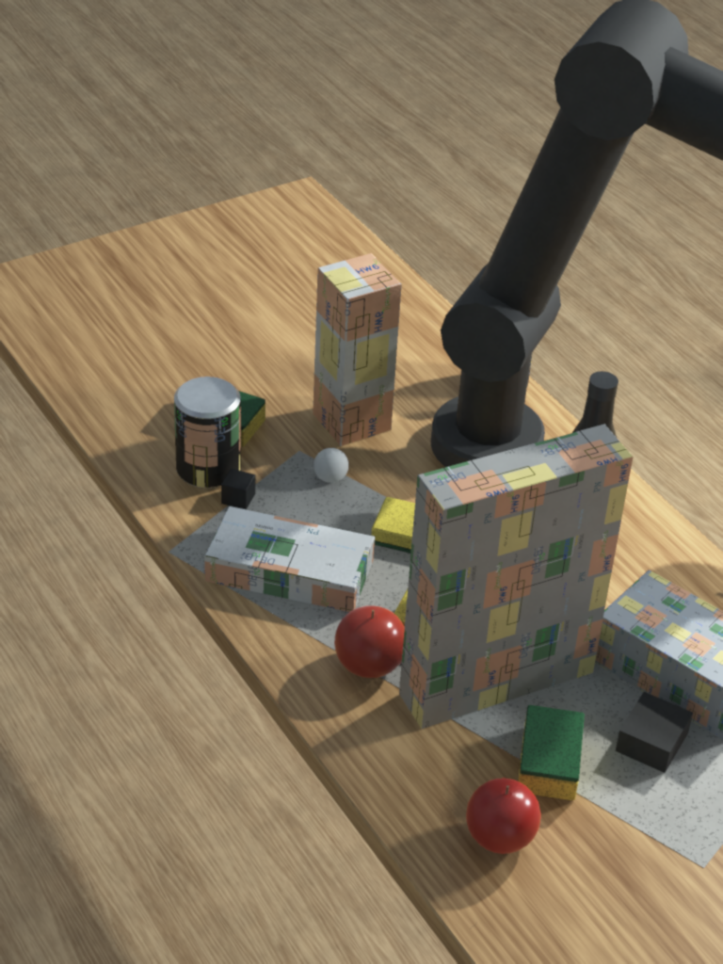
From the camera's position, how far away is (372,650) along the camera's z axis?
1.78 metres

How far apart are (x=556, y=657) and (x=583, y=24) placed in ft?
10.33

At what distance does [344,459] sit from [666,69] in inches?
23.00

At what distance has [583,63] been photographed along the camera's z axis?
1707 mm

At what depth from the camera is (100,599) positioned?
9.677 ft

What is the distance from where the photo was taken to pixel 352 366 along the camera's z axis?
2.04 metres

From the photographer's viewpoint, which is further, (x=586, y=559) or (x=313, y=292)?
(x=313, y=292)

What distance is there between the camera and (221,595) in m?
1.91

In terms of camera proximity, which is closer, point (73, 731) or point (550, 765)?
point (550, 765)

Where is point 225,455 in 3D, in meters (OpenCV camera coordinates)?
(-0.153, -0.030, 2.014)

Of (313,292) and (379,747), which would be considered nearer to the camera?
(379,747)

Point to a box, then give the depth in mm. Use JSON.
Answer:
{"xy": [510, 572], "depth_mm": 1686}

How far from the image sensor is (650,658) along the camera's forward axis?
1.80 metres

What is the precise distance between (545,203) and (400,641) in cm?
47.3

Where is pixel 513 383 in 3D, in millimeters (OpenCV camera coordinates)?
(171, -111, 2015)

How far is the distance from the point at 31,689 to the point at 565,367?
4.180 feet

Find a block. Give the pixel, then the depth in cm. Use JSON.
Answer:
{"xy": [653, 731], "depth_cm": 174.9}

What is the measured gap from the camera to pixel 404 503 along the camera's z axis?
2000 millimetres

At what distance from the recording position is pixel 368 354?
2040 mm
